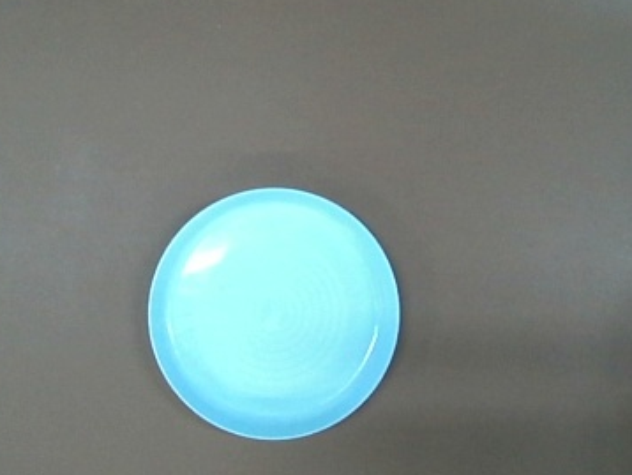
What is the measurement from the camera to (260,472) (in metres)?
0.51

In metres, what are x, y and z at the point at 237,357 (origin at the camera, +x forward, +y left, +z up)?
(0.512, 0.060, -0.091)

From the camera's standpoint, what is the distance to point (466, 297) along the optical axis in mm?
531

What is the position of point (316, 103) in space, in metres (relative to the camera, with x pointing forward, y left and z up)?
(0.535, 0.000, 0.103)

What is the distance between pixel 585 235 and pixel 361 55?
22.4 cm

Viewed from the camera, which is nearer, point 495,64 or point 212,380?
point 212,380

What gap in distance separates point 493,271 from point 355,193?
12.2cm

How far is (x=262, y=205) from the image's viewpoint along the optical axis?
1.692 feet

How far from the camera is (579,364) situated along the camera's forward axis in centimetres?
53.2

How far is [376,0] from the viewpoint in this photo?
54.4cm

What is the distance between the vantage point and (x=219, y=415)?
0.50 metres

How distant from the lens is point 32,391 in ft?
1.66

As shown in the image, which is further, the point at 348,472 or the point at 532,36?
the point at 532,36

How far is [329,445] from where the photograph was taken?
1.693 ft

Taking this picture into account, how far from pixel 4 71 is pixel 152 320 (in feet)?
0.74

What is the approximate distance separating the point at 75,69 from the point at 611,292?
45.0cm

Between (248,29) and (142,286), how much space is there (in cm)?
21.5

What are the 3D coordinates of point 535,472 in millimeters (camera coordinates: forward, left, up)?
(524, -169, -181)

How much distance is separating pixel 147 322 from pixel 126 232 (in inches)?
2.78

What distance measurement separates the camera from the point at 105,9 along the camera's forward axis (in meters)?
0.53
